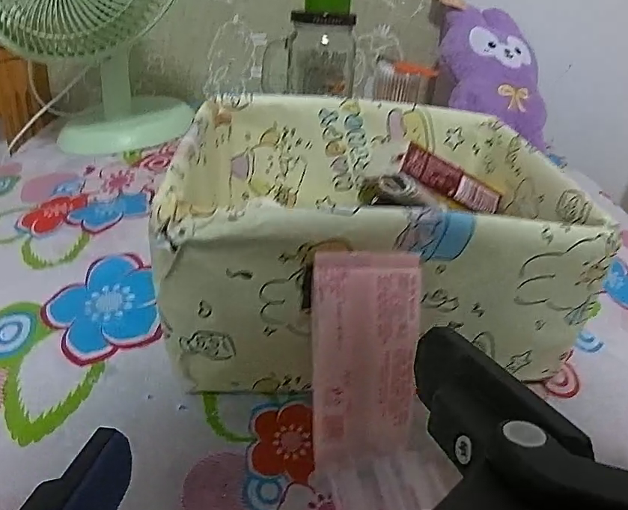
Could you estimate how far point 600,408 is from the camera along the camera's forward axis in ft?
0.693

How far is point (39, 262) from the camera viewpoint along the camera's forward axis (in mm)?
289

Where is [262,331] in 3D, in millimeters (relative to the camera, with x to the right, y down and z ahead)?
(-20, 30, 177)

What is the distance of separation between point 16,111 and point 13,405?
525 mm

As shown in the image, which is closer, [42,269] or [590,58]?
[42,269]

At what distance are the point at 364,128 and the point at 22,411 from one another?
10.20 inches

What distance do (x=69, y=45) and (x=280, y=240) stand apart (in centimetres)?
36.5

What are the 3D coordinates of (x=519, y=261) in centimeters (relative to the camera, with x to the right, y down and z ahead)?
(8.1, 0.1, 17.0)

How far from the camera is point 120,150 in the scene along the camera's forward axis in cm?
45.7

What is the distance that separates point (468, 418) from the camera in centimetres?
7.6

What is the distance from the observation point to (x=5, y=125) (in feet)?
1.790

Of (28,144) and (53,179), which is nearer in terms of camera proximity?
(53,179)

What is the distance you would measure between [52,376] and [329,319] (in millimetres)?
155

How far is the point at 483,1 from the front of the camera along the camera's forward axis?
56.7 centimetres

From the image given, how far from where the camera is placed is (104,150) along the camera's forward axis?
45.5 cm

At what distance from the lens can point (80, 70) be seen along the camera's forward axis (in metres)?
0.563

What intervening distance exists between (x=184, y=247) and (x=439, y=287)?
0.320ft

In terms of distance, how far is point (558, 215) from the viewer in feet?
0.704

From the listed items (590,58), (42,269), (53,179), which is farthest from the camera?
(590,58)

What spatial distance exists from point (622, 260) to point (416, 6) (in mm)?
435

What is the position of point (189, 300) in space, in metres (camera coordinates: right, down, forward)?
(-0.046, 0.017, 0.167)

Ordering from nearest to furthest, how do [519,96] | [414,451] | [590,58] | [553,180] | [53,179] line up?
1. [414,451]
2. [553,180]
3. [53,179]
4. [519,96]
5. [590,58]

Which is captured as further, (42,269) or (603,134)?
(603,134)
